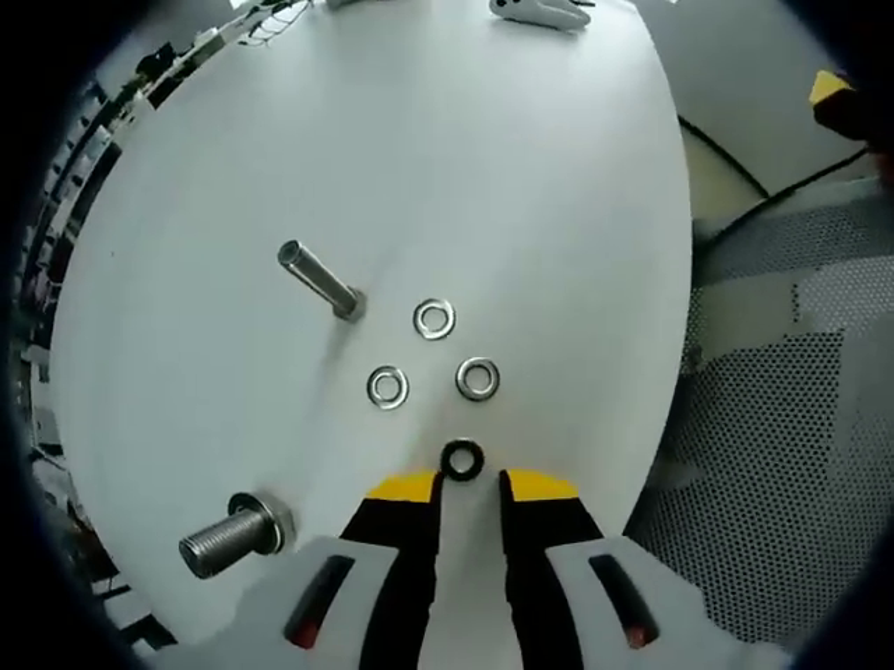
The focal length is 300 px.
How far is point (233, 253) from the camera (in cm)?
14.3
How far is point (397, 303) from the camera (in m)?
0.140
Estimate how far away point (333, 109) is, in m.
0.169
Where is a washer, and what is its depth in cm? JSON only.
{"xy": [472, 363], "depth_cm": 13.4}
